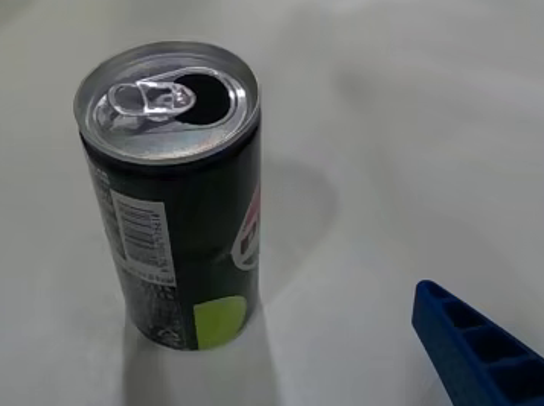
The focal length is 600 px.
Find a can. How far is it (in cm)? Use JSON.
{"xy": [174, 154], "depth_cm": 15.4}
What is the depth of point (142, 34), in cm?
37.3
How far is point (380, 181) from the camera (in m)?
0.274
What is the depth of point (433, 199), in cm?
26.5
